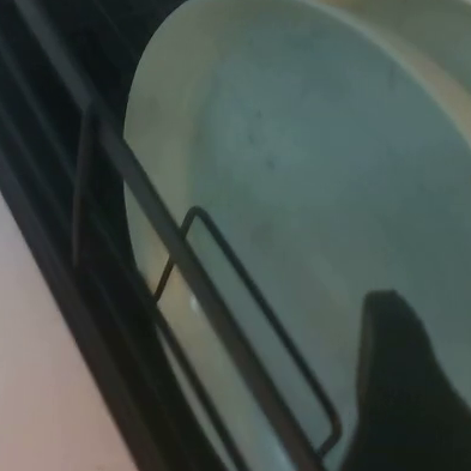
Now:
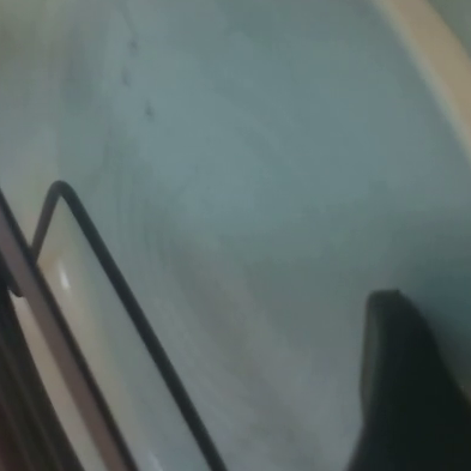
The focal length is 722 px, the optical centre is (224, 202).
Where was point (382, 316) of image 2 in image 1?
on the gripper
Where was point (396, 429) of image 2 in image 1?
on the gripper
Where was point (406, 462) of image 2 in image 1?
on the gripper
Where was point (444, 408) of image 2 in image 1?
on the gripper
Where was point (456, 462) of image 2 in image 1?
on the gripper
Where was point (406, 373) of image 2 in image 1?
on the gripper
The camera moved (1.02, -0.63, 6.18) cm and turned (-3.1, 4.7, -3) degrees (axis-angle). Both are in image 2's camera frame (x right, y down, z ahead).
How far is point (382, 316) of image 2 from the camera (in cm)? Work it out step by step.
Match in image 1: it moves with the camera, so can't triangulate
Estimated depth ≈ 10.3 cm
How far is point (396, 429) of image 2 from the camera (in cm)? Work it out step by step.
Match in image 1: it moves with the camera, so can't triangulate
Estimated depth ≈ 7.4 cm
